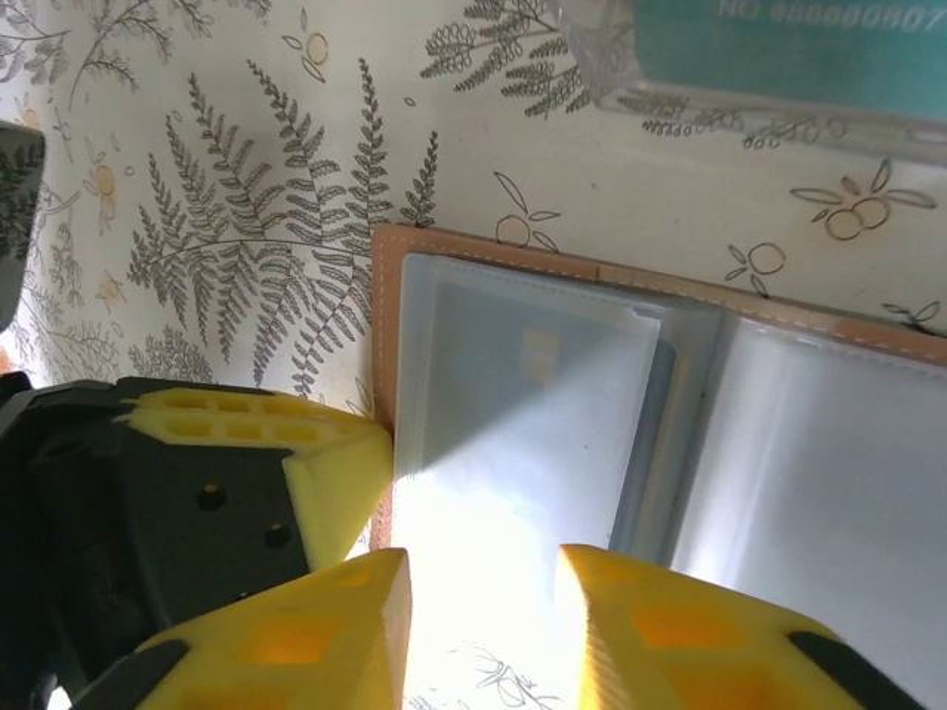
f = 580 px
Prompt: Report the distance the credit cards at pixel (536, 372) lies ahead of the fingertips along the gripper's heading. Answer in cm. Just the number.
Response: 4.2

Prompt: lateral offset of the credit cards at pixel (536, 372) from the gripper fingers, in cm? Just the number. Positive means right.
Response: 1.2

